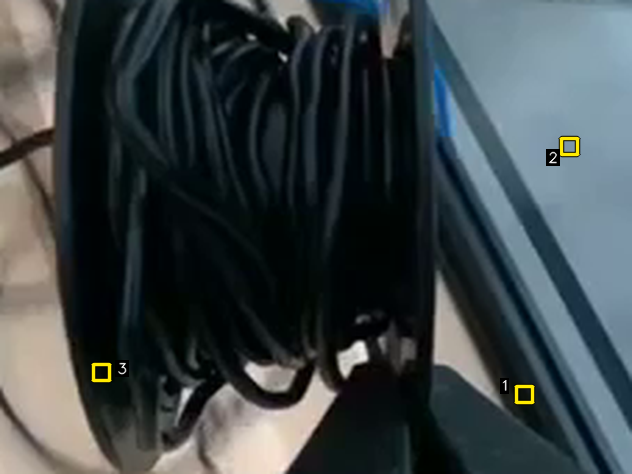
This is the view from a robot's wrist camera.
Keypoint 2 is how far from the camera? About 198.3 cm from the camera.
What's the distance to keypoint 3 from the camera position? That's 10.2 cm.
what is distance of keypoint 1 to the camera About 32.8 cm.
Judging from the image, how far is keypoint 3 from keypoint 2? ~198.2 cm
